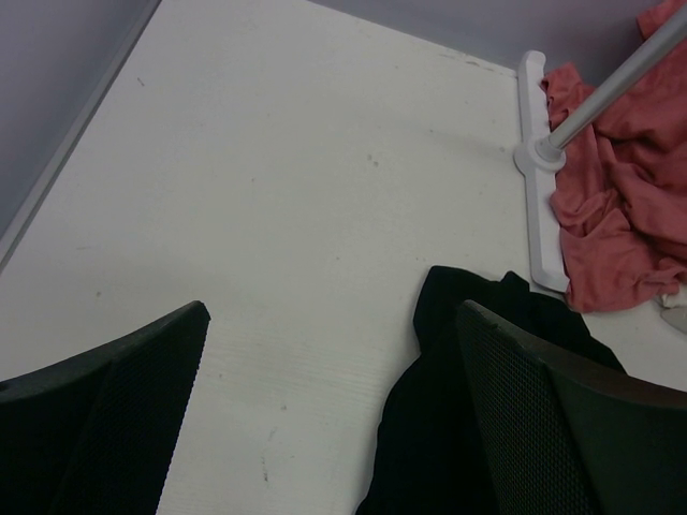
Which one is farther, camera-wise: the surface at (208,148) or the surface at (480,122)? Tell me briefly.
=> the surface at (480,122)
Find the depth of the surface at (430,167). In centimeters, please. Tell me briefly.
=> The surface at (430,167) sits about 50.8 centimeters away.
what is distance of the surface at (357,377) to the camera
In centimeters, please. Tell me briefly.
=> Roughly 38.9 centimeters.
